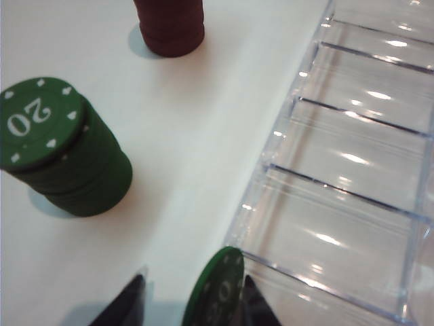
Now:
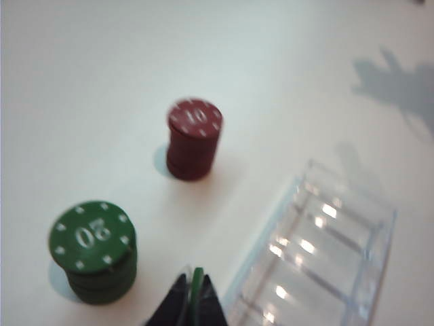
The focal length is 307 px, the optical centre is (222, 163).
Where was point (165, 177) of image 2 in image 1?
[147, 58]
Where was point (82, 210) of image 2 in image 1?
[11, 94]
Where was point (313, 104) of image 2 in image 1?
out of view
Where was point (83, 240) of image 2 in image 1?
[18, 129]
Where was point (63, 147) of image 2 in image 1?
[20, 57]
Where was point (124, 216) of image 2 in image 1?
[69, 88]
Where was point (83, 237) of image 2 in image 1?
[16, 125]
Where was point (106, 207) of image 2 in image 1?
[42, 83]
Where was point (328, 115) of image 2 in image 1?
out of view
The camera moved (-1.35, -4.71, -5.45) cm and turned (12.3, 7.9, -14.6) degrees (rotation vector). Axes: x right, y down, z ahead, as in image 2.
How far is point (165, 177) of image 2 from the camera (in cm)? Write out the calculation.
Match in image 1: (147, 58)
Lens distortion: small
Corrected for the turn = (147, 58) rotated by (-12.3, -7.9, 14.6) degrees = (127, 104)
Shift in y = 104 − 177 = -73 px
Pixels from centre = 104 − 163 = -59 px
Depth = (focal length × move down − pixels from centre × move ahead) / shift = (307 × (-4.71) − (-59) × (-5.45)) / (-73) = (-1445.97 − 321.55) / (-73) = -1767.52 / (-73) = 24.2 cm
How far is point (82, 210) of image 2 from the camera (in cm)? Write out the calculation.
Match in image 1: (11, 94)
Lens distortion: small
Corrected for the turn = (11, 94) rotated by (-12.3, -7.9, 14.6) degrees = (-28, 98)
Shift in y = 98 − 210 = -112 px
Pixels from centre = 98 − 163 = -65 px
Depth = (focal length × move down − pixels from centre × move ahead) / shift = (307 × (-4.71) − (-65) × (-5.45)) / (-112) = (-1445.97 − 354.25) / (-112) = -1800.22 / (-112) = 16.1 cm
